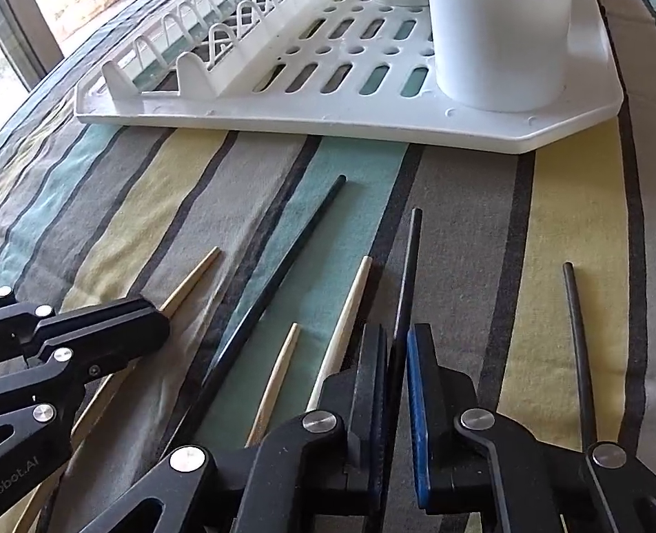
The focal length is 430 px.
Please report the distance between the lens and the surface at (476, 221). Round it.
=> Maybe 6 in.
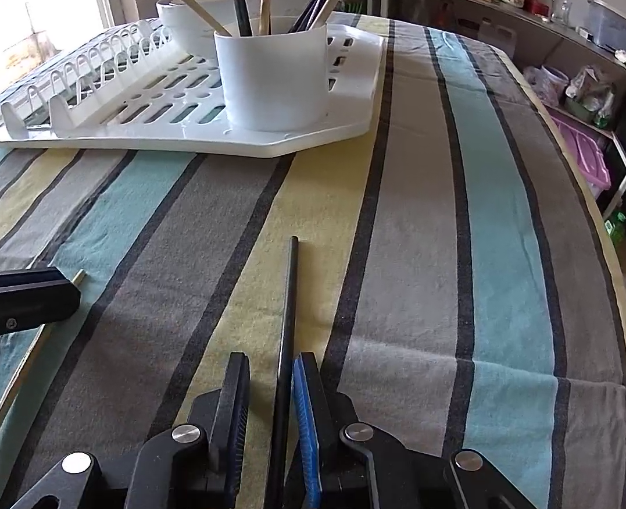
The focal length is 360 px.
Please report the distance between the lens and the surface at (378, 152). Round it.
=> Maybe 9 in.
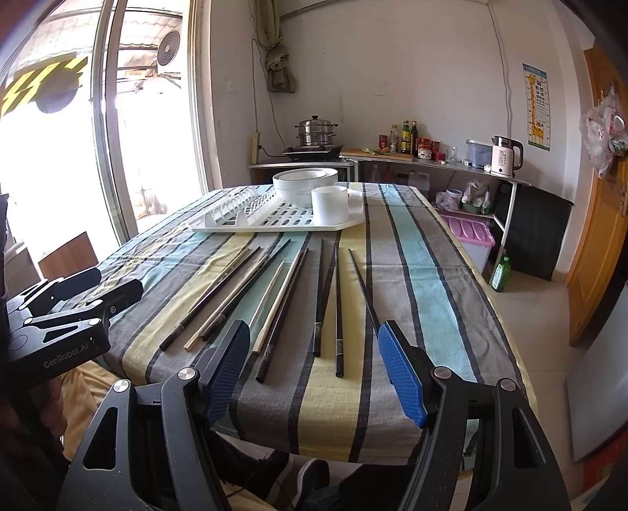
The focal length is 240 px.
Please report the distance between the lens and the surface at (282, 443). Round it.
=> Maybe 6 in.
